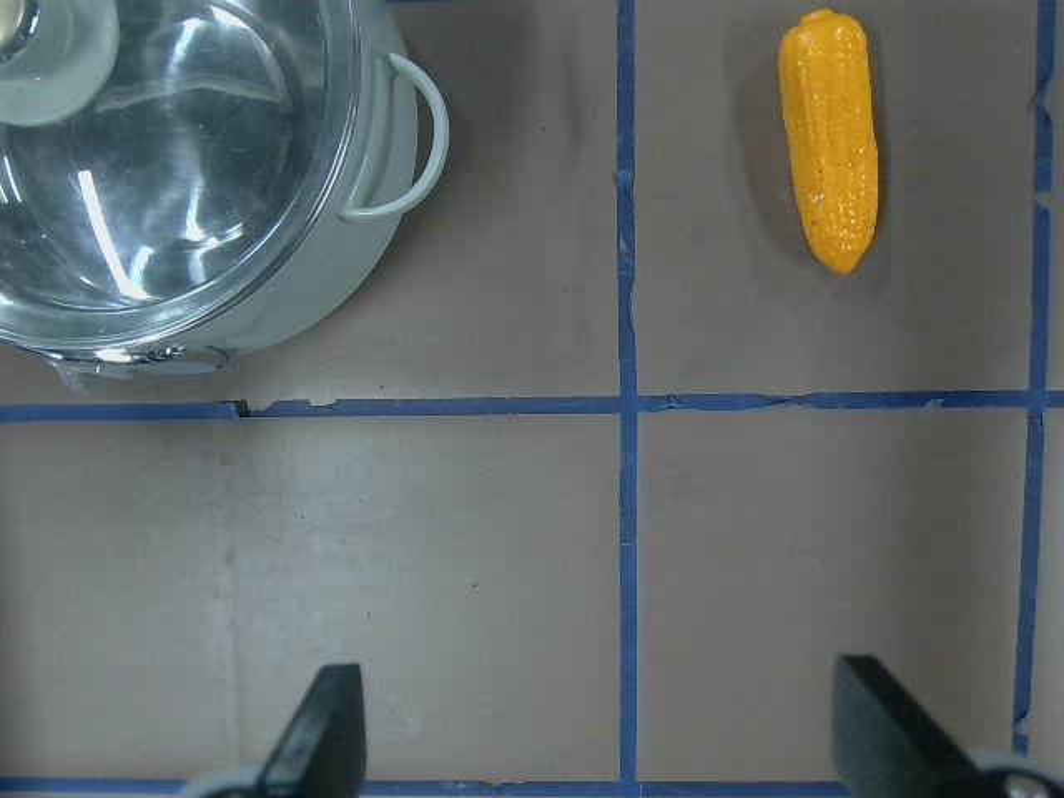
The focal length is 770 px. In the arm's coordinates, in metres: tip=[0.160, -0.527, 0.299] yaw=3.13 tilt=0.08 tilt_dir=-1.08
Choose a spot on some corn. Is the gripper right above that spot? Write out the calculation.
Corn: pixel (828, 137)
Spot straight below the gripper: (578, 485)
Gap right in the image: about 0.134 m
Gap up in the image: about 0.190 m
Image right, in the arm's axes = (cos(yaw), sin(yaw)) = (cos(3.13), sin(3.13)) = (-1.000, 0.012)
Image up, in the arm's axes = (-sin(yaw), cos(yaw)) = (-0.012, -1.000)
Move = gap right * image right + gap up * image up = 0.134 * (-1.000, 0.012) + 0.190 * (-0.012, -1.000) = (-0.136, -0.188) m
Goal = tip + move = (0.160, -0.527) + (-0.136, -0.188) = (0.024, -0.715) m
Distance to move = sqrt((-0.136)^2 + (-0.188)^2) = 0.232 m
Lined up (within 0.02 m)? 0.232 >= 0.02, so no
